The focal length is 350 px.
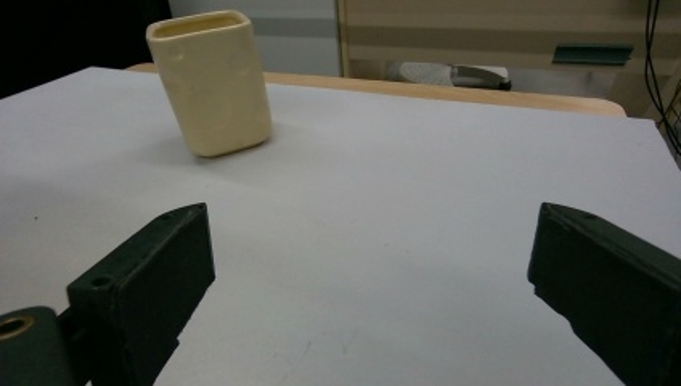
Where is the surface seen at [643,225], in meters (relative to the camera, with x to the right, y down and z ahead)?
(0.191, 0.021, 0.219)

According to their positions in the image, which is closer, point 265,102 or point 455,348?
point 455,348

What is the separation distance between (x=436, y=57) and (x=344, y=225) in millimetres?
1305

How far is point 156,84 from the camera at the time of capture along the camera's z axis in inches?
20.35

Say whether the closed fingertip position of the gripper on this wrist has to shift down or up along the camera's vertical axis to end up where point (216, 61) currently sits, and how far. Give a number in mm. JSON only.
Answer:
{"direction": "up", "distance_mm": 110}

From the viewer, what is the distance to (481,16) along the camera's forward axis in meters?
1.215

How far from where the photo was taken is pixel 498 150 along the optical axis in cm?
30.0

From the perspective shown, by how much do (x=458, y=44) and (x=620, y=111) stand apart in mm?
1037

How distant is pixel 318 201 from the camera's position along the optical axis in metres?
0.264

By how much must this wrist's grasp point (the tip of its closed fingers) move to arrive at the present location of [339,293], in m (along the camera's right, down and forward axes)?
(-0.009, 0.050, 0.084)

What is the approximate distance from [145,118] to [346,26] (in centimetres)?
119.8

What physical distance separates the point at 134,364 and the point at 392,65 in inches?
81.16

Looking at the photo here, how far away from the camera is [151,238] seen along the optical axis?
0.239 ft

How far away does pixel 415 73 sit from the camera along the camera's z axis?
1853 mm

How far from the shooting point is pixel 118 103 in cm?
46.5

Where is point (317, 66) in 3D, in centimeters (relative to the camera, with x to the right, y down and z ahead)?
(-10.0, -55.7, 154.3)

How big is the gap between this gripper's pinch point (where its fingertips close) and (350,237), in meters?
0.121

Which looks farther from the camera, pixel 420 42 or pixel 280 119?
pixel 420 42

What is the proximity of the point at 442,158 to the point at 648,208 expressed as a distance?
141 mm

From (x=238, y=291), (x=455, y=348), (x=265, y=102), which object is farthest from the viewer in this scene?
(x=265, y=102)

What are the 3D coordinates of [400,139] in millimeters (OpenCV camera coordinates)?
(57, -50, 329)

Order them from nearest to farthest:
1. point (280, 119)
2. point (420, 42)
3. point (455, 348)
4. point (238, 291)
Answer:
point (455, 348) → point (238, 291) → point (280, 119) → point (420, 42)

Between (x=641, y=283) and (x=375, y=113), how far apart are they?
0.331m

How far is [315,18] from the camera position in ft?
4.651

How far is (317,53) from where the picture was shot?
1.508 meters

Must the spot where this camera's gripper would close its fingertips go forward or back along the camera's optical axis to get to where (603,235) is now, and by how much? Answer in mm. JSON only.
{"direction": "back", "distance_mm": 40}
